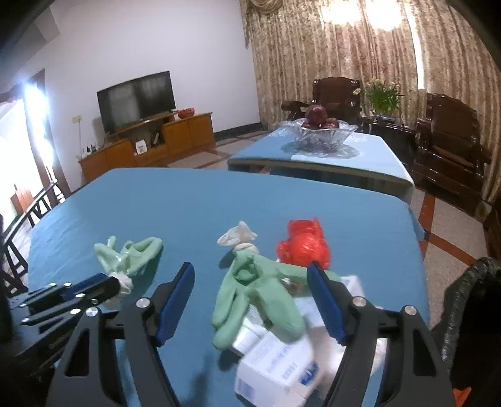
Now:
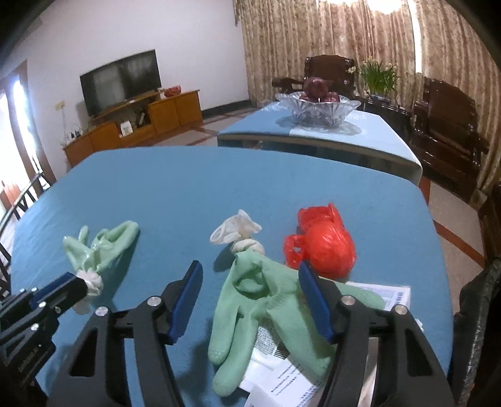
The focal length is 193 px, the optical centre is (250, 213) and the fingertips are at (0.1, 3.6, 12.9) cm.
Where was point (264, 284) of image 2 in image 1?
[255, 273]
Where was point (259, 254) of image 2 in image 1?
[253, 253]
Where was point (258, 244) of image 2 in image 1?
[253, 247]
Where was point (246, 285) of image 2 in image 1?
[242, 274]
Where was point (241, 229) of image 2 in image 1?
[241, 236]
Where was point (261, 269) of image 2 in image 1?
[253, 261]
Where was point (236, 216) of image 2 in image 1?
[237, 226]
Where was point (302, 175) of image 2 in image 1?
[296, 196]
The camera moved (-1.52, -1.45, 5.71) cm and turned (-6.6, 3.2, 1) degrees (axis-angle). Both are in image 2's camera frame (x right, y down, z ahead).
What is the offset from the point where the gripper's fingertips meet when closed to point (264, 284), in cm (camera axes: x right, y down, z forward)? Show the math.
Match in image 1: (255, 273)
Lens distortion: small
With the camera's turn undone = (255, 273) rotated by (6.6, -3.2, -1) degrees = (245, 249)
Shift in y = 249 - 284 = -35 px
Pixels from centre = 249 - 213 = 36 px
Depth = (focal length × move down - pixels from centre × move ahead) / shift = (193 × (-1.45) - 36 × 5.71) / (-35) = (-279.85 - 205.56) / (-35) = -485.41 / (-35) = 13.9 cm
Right of the camera ≈ 1.0 cm
Down from the camera ≈ 5.4 cm
Offset = (right, down, depth) - fingertips = (1.0, 5.4, 13.9) - (0.1, 3.6, 12.9) = (0.9, 1.8, 1.0) cm
Between the fingers? no
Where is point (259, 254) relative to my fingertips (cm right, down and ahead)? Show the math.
Match in image 1: (253, 253)
Lens distortion: small
With the camera's turn undone = (253, 253) rotated by (6.6, -3.2, -1) degrees = (243, 230)
Shift in y = 230 - 254 = -24 px
Pixels from centre = 230 - 213 = 17 px
Depth = (focal length × move down - pixels from centre × move ahead) / shift = (193 × (-1.45) - 17 × 5.71) / (-24) = (-279.85 - 97.07) / (-24) = -376.92 / (-24) = 15.7 cm
Right of the camera = (x - centre x) × depth / focal length = (259 - 250) × 15.7 / 193 = 0.7 cm
Down from the camera = (y - centre y) × depth / focal length = (254 - 213) × 15.7 / 193 = 3.3 cm
Offset = (right, down, depth) - fingertips = (0.7, 3.3, 15.7) - (0.1, 3.6, 12.9) = (0.6, -0.3, 2.8) cm
Between the fingers? no
